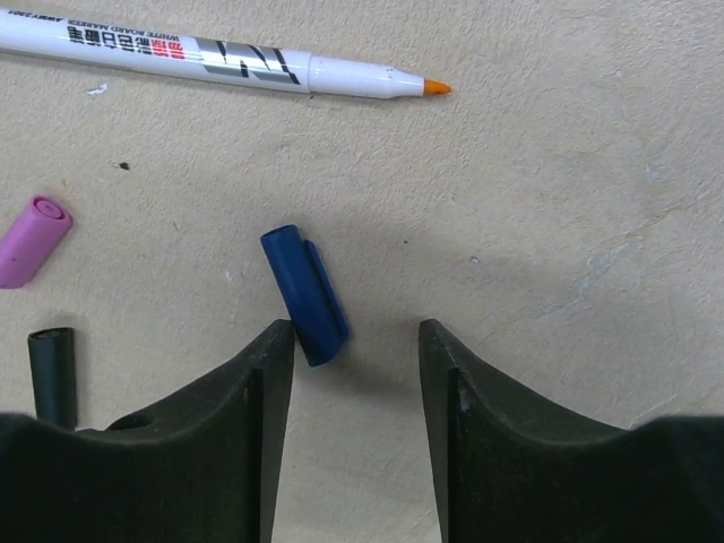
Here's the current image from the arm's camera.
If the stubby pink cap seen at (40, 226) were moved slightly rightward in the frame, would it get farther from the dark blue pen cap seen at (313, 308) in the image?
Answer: no
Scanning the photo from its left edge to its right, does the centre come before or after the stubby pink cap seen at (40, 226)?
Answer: after
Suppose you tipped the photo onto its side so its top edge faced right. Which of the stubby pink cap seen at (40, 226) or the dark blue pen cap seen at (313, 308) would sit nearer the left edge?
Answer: the dark blue pen cap
